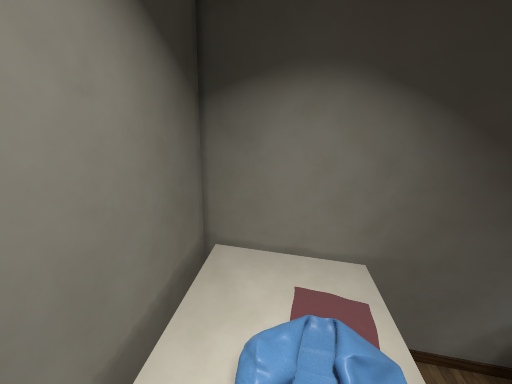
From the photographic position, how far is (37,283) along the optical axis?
0.438 m

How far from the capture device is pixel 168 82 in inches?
32.29

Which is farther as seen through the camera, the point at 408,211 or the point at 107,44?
the point at 408,211

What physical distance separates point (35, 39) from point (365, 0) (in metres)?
1.117

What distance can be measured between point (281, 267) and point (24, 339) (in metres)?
0.965

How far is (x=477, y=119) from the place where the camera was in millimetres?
943

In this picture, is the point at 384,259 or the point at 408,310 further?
the point at 408,310

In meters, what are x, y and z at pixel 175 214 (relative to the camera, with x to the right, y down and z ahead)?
(-0.382, 0.107, 0.985)

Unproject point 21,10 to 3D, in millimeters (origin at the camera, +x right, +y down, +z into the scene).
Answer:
(-415, -321, 368)

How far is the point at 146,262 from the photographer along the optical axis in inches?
31.55

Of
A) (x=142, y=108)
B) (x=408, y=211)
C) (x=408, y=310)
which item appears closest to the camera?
(x=142, y=108)

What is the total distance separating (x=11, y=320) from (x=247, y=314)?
69.6 cm

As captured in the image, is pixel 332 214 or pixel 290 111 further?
pixel 332 214

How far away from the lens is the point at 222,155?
118.3cm

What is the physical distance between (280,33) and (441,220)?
1258 millimetres

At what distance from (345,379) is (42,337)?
794 millimetres

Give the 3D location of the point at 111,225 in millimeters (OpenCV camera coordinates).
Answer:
(-428, 99, 615)

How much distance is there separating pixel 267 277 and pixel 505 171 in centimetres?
126.0

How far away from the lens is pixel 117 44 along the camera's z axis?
0.570 m

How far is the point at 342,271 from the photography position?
1155 millimetres

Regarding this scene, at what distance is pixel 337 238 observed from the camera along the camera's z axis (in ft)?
4.084

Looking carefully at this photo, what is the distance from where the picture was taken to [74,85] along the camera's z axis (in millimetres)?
470

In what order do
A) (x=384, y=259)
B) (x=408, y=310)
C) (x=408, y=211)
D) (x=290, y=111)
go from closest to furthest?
(x=290, y=111) < (x=408, y=211) < (x=384, y=259) < (x=408, y=310)
